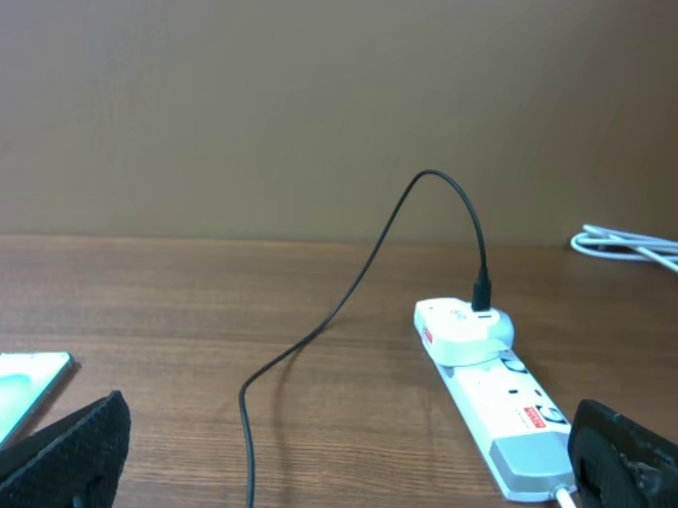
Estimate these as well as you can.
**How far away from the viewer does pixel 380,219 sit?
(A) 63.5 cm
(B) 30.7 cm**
(A) 63.5 cm

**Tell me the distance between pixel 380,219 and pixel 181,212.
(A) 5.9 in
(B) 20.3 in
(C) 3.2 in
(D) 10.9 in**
(D) 10.9 in

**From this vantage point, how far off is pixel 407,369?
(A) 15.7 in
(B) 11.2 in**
(A) 15.7 in

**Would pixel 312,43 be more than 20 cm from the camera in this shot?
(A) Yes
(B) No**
(A) Yes

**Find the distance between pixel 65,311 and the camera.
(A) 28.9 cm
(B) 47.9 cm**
(B) 47.9 cm

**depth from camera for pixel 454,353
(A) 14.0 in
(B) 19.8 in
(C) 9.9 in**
(A) 14.0 in

